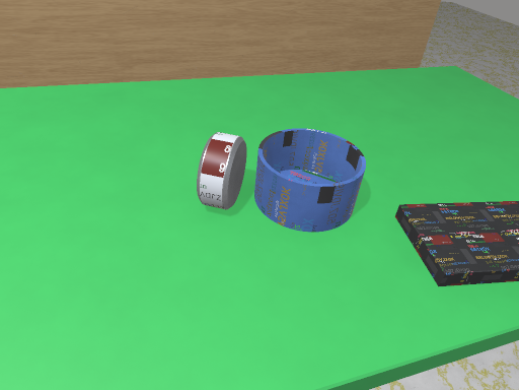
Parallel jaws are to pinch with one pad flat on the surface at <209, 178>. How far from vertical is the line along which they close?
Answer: About 69°
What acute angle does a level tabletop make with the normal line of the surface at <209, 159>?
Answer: About 48°
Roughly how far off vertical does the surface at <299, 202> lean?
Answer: About 0°
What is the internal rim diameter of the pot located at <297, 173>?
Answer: About 0.12 m
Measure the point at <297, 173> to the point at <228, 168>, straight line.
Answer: About 0.15 m
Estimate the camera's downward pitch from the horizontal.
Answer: About 37°
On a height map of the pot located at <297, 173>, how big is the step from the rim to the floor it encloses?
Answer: About 0.06 m
